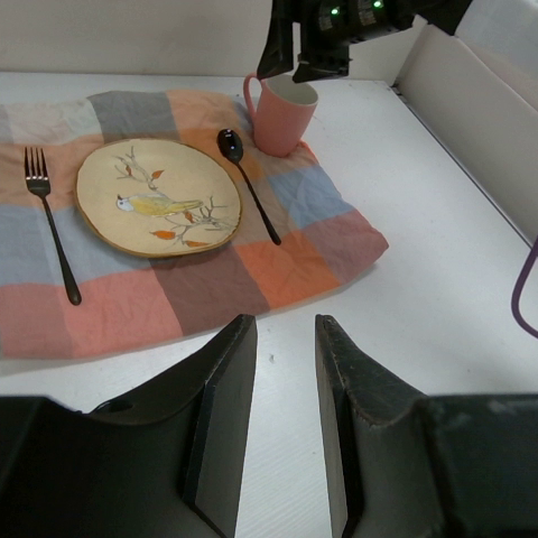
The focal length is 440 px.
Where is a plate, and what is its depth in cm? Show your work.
Pixel: (156, 198)
Edge pixels: (76, 198), (239, 198)
Span in pixels = 239 - 76 = 163 px
Real span: about 19.2 cm
Depth = focal length * real span / span in pixels = 440 * 19.2 / 163 = 51.8 cm
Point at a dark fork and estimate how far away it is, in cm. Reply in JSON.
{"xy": [36, 170], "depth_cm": 49.8}
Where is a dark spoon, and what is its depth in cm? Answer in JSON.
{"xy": [228, 140], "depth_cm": 63.3}
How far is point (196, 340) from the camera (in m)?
0.463
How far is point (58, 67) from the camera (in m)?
0.627
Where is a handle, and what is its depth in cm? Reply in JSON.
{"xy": [71, 288], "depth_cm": 43.8}
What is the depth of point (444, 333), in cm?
59.1
